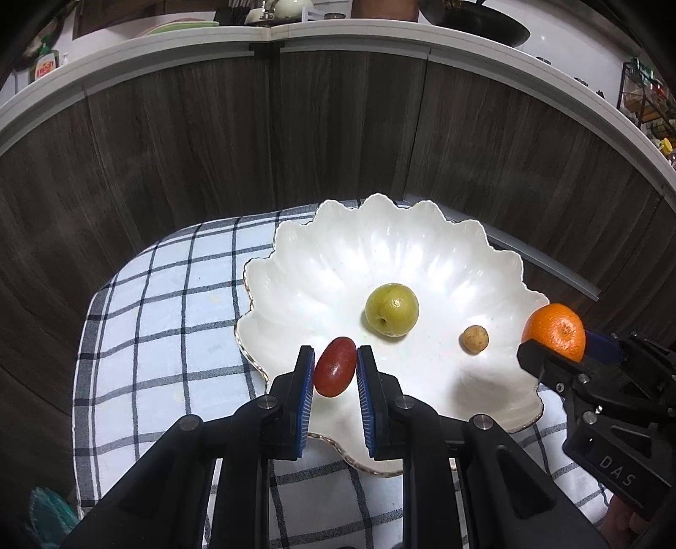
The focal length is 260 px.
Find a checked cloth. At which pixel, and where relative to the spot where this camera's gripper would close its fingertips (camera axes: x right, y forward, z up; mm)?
(169, 304), offset (-187, 120, 14)

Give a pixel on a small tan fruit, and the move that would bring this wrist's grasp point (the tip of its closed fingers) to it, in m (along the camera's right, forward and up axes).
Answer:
(474, 339), offset (0.131, 0.085, -0.015)

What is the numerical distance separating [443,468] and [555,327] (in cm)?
11.2

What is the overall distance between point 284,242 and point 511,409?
0.822ft

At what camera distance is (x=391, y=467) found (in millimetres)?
114

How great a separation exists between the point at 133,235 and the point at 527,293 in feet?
2.035

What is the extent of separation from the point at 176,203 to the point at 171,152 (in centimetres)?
11.3

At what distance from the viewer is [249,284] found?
20.0cm

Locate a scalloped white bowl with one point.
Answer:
(427, 237)

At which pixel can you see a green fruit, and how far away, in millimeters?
(392, 310), 212 millimeters

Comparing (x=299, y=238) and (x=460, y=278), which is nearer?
(x=299, y=238)

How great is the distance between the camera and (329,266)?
281 millimetres

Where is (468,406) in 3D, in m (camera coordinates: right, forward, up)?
(0.116, 0.187, -0.104)

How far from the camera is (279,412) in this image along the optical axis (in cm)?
7.1

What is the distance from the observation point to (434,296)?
0.910ft

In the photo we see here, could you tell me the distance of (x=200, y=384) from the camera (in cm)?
19.8

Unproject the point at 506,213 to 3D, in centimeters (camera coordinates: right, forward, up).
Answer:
(36.6, 45.1, 15.5)

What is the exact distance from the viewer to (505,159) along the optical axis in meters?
0.379

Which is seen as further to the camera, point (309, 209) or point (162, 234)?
point (162, 234)

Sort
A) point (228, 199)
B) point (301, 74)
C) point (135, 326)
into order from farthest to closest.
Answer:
point (228, 199) > point (301, 74) > point (135, 326)

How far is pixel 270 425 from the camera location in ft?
0.220

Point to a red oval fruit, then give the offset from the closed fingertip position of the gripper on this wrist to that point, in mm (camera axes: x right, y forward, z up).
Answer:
(336, 366), offset (1, -25, 1)
